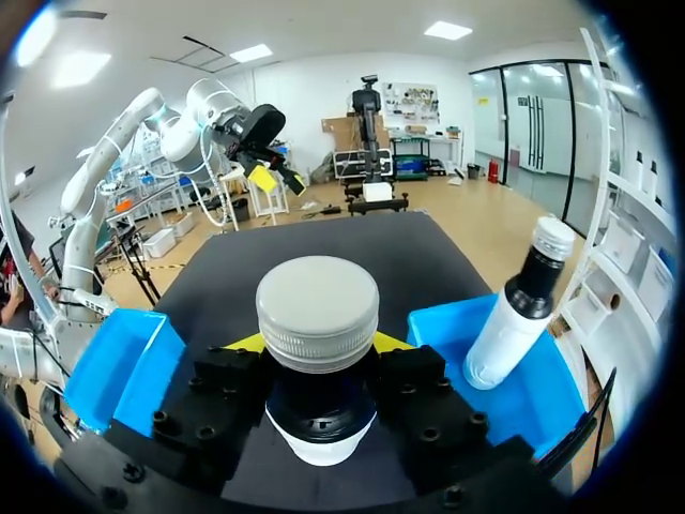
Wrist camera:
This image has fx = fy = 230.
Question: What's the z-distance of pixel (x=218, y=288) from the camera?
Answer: The camera is 16.8 inches from pixel (x=218, y=288).

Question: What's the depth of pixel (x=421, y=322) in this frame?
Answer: Pixel (x=421, y=322) sits about 9.3 inches away.

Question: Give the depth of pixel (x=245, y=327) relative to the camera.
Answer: About 13.2 inches.

